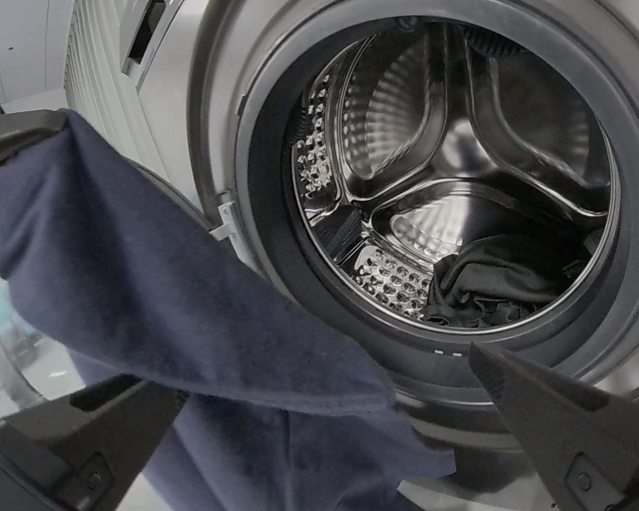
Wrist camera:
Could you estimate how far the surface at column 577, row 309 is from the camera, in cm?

Around 16.8cm

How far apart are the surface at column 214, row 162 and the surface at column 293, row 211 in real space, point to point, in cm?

Around 10.3cm

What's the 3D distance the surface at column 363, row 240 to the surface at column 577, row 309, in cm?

Around 40.8cm

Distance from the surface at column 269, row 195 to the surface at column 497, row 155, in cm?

Around 31.9cm

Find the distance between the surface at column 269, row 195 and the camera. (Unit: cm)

Around 26.8cm

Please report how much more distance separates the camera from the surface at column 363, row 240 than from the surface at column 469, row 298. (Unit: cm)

Around 23.9cm

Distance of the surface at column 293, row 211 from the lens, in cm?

Around 31.5cm

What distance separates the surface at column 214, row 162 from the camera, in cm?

Around 26.6cm

